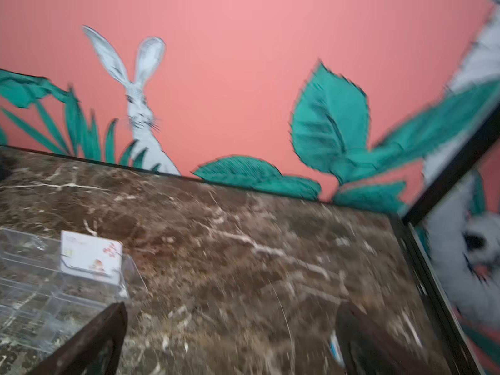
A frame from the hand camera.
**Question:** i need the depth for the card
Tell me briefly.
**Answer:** Roughly 28.4 cm.

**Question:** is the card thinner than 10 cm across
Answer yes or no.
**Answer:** Yes.

